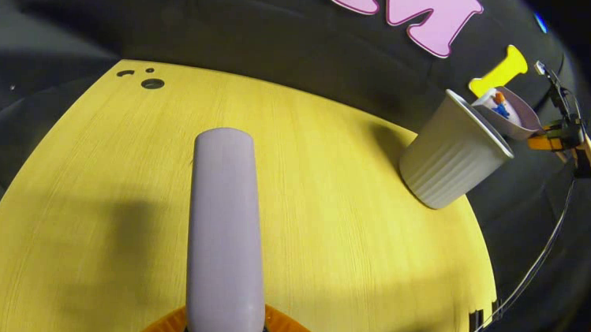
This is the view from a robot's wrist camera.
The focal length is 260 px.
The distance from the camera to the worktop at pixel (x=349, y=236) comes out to 392mm.
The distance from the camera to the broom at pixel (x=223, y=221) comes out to 110mm.
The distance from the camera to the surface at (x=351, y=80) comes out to 681mm.
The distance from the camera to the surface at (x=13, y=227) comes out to 158mm.
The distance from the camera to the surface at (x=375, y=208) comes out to 472mm.
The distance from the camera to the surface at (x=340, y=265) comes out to 345mm.
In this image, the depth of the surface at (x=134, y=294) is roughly 196mm.
